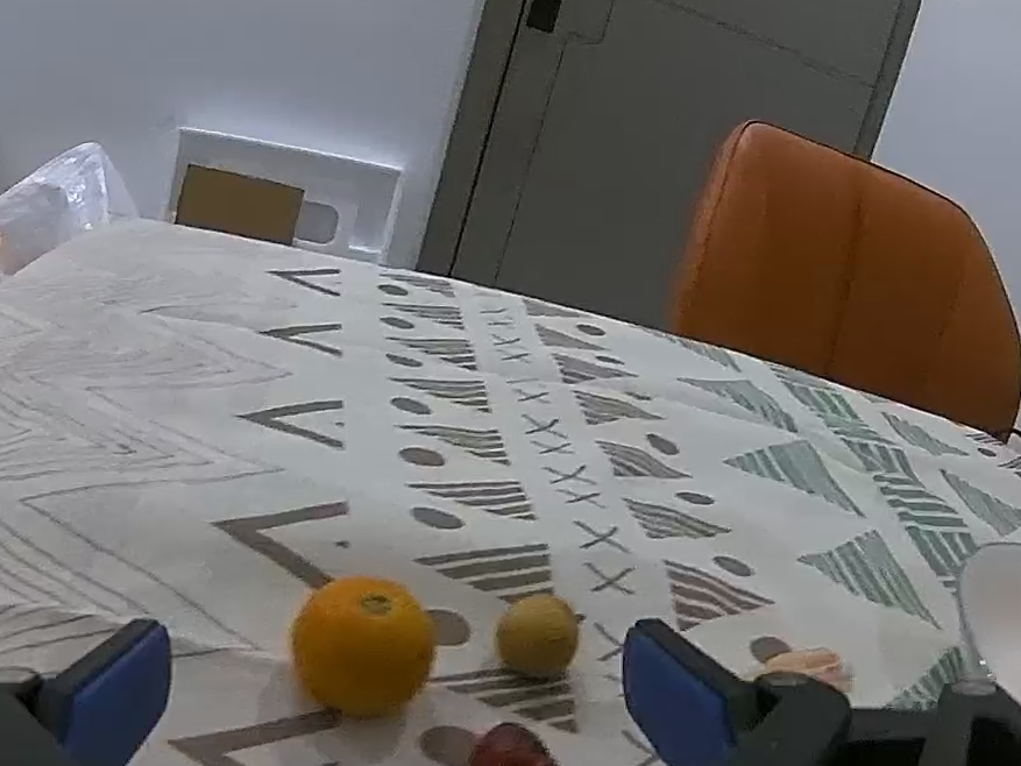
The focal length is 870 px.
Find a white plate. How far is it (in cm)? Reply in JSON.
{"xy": [1014, 587], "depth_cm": 31.7}
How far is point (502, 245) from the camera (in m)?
1.759
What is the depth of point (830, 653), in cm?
26.6
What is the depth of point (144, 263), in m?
0.471
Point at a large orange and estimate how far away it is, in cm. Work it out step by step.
Pixel: (361, 635)
Edges: (292, 646), (434, 646)
Span in pixels = 434 − 292 = 142 px
True span ≈ 3.7 cm
Depth = focal length × true span ÷ span in pixels = 870 × 3.7 ÷ 142 = 22.7 cm
